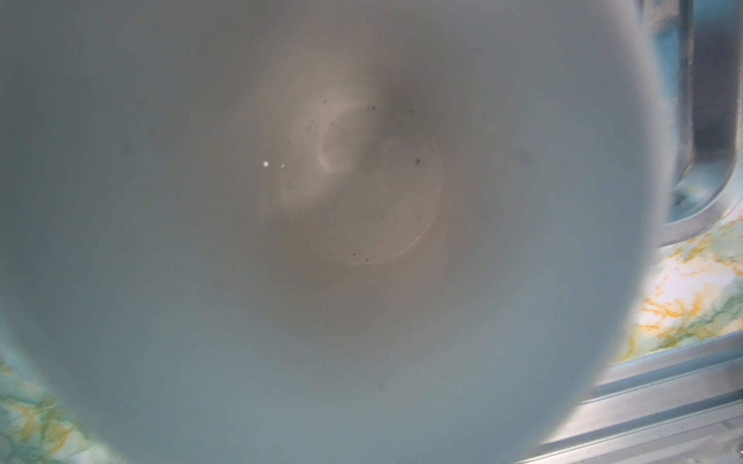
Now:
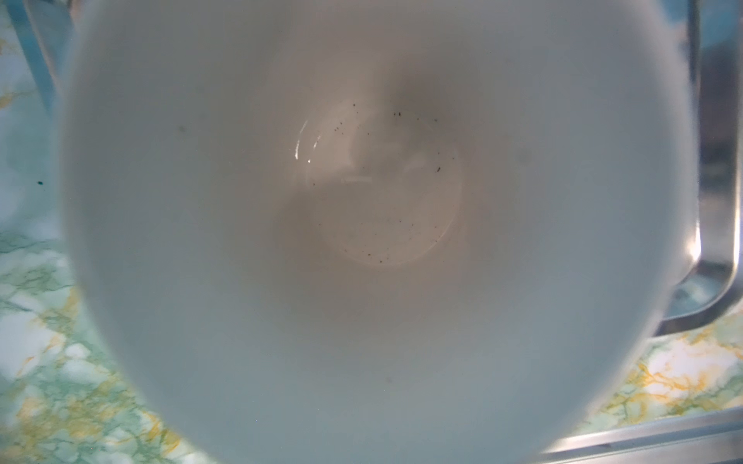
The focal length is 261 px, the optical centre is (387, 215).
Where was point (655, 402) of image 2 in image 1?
[645, 334]
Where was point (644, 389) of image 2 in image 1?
[633, 320]
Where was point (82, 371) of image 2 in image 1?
out of view
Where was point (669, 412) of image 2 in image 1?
[660, 345]
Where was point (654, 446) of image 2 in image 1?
[644, 386]
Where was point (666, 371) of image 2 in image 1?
[658, 296]
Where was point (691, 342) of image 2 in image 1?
[685, 260]
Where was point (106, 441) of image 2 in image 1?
out of view
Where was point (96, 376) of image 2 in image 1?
out of view
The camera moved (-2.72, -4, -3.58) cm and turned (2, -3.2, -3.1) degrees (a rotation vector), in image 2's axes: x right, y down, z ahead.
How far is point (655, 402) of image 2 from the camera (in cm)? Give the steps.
Same point in image 1: (645, 334)
Lens distortion: small, but non-square pixels can throw off triangulation
Depth by eye ~ 17.1 cm
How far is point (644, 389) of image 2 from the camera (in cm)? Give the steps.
Same point in image 1: (633, 320)
Lens distortion: small, but non-square pixels can throw off triangulation
Depth by eye ~ 17.0 cm
